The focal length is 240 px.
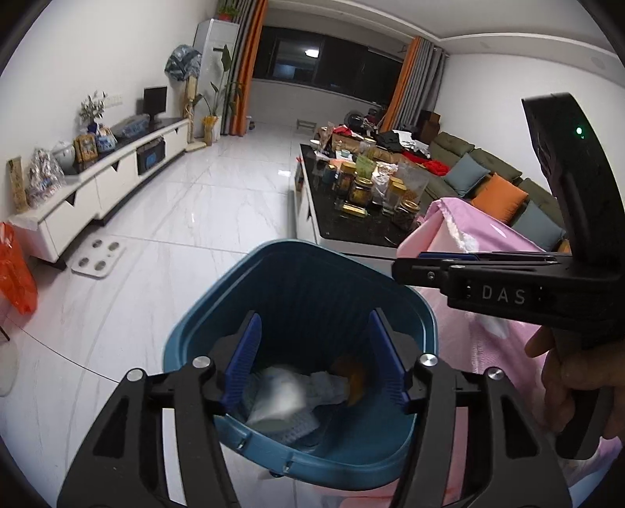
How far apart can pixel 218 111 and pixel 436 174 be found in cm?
287.5

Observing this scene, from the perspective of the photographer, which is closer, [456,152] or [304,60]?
[456,152]

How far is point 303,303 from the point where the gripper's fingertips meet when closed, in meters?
0.135

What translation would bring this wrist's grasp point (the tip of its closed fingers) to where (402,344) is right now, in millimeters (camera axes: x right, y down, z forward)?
(34, 1, -46)

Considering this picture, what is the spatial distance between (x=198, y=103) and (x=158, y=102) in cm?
77.6

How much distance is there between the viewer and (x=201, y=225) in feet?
4.404

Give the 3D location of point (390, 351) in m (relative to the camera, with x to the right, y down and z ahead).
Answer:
(0.029, 0.037, 0.082)

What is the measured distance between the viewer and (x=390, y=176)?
104.3cm

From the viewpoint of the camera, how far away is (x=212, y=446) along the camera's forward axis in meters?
0.041

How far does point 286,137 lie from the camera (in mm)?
3674

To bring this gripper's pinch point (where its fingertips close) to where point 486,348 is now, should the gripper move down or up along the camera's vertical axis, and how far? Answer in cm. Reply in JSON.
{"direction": "down", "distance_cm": 2.9}

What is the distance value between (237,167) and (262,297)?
7.457ft

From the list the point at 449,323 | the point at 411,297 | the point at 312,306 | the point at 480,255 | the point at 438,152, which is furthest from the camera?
the point at 438,152

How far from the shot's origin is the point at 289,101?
4051 mm

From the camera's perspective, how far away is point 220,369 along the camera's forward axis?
72mm

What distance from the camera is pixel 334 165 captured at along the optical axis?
112.2 cm

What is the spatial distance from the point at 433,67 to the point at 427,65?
0.137m

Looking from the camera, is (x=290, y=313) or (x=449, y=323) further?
(x=290, y=313)

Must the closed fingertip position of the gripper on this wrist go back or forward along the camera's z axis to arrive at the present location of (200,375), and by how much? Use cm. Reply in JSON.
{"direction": "back", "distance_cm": 6.6}

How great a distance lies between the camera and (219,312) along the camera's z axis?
0.180m

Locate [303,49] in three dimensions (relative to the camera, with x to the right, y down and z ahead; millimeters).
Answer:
(-206, -3891, 3348)

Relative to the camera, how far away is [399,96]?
2.944m

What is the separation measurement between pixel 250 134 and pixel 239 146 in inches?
33.76

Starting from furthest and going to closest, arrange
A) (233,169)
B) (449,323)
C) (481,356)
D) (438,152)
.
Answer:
(438,152), (233,169), (449,323), (481,356)

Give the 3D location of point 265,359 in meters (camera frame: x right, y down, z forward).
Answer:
(-0.065, 0.141, 0.290)

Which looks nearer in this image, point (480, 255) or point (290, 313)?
point (480, 255)

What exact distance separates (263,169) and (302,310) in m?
2.271
